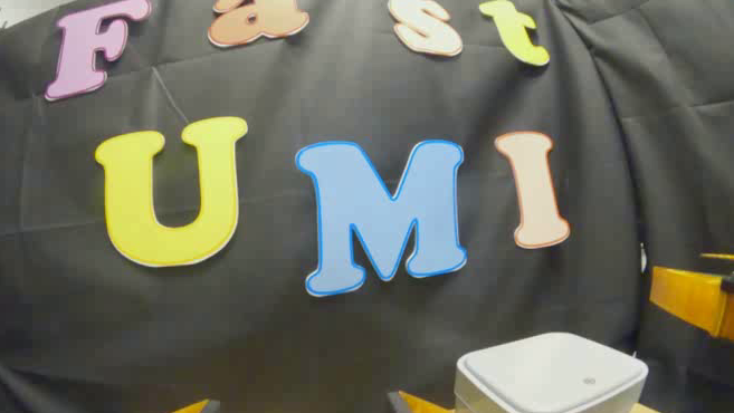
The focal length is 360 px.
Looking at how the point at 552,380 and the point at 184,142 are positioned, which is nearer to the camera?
the point at 552,380

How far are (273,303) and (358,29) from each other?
2.145 ft

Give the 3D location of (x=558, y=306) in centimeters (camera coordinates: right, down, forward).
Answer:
(44.7, 24.1, 70.9)

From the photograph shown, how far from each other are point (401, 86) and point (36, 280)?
2.907ft

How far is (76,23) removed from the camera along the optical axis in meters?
0.555

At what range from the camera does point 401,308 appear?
62.3 cm

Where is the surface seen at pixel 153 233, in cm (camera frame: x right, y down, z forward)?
(-38.2, 5.1, 56.2)

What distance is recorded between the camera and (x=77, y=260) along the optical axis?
0.521 meters

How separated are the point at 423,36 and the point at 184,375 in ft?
3.056

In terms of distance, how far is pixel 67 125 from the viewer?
0.542 metres

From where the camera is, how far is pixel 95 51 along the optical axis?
1.861 ft

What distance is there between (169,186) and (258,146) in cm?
18.7

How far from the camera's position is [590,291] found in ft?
2.312

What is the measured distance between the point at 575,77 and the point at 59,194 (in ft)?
3.666

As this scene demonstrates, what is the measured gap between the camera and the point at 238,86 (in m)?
0.627

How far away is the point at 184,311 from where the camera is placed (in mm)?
563

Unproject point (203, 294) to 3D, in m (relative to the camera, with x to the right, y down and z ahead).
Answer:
(-0.289, 0.178, 0.575)

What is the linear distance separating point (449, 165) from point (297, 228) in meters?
0.319

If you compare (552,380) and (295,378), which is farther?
(295,378)

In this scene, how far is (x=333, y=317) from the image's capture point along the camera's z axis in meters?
0.612
